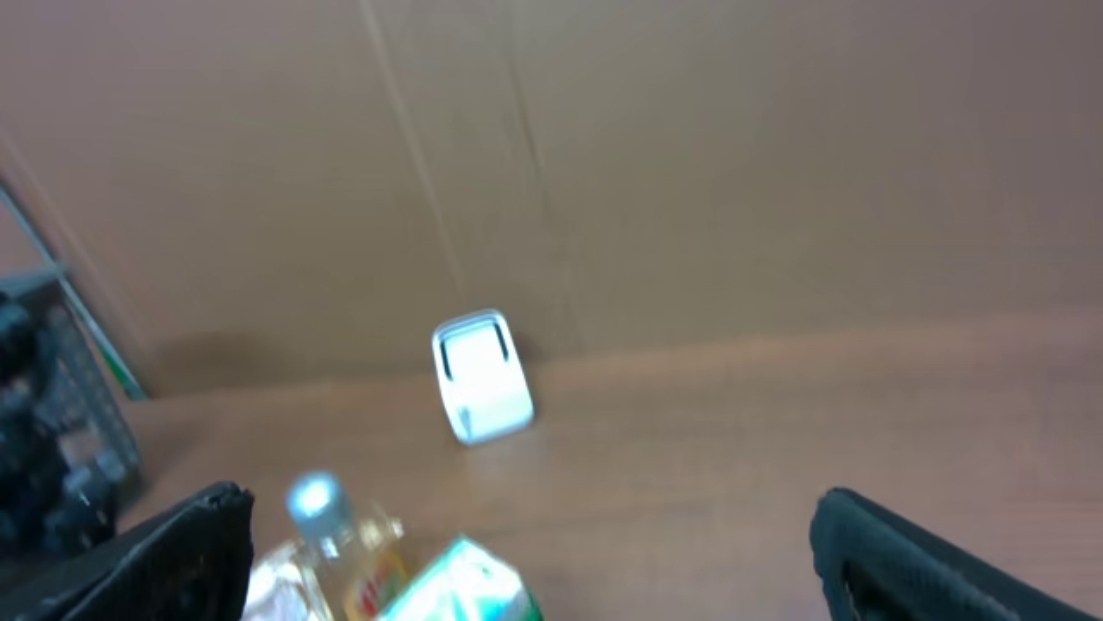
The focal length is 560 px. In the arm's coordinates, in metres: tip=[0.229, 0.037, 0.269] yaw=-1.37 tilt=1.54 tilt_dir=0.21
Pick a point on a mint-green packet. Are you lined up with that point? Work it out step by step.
Mint-green packet: pixel (469, 587)
Going straight down, the gripper lands: below the image
Offset right in the image ~ -0.088 m
Offset up in the image ~ 0.131 m
Image right, in the arm's axes = (cos(yaw), sin(yaw)) = (cos(-1.37), sin(-1.37)) = (0.199, -0.980)
Image up, in the arm's axes = (-sin(yaw), cos(yaw)) = (0.980, 0.199)
Move = offset right * image right + offset up * image up = -0.088 * (0.199, -0.980) + 0.131 * (0.980, 0.199) = (0.111, 0.112) m
Goal = tip + move = (0.229, 0.037) + (0.111, 0.112) = (0.340, 0.149) m
Length of the move = sqrt(0.111**2 + 0.112**2) = 0.158 m
Lined up (within 0.02 m)? 0.158 >= 0.02, so no
